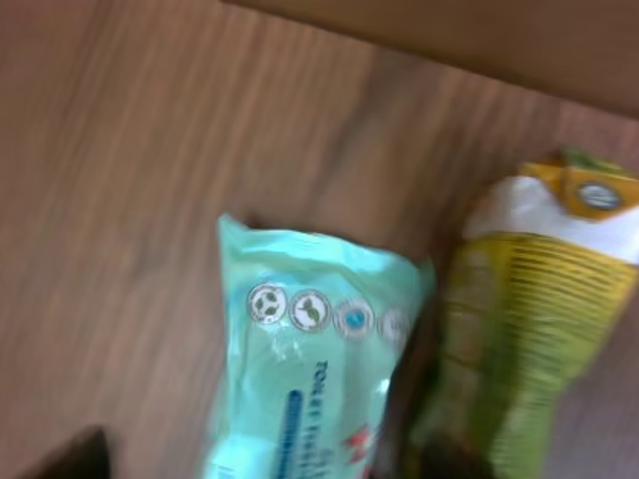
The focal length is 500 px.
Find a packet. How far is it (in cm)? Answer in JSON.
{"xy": [566, 223], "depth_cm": 12.7}
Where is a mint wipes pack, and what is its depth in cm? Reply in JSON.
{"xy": [322, 295], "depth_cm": 17.5}
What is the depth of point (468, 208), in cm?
19.1
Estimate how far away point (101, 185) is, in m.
0.216
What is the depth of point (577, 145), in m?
0.186
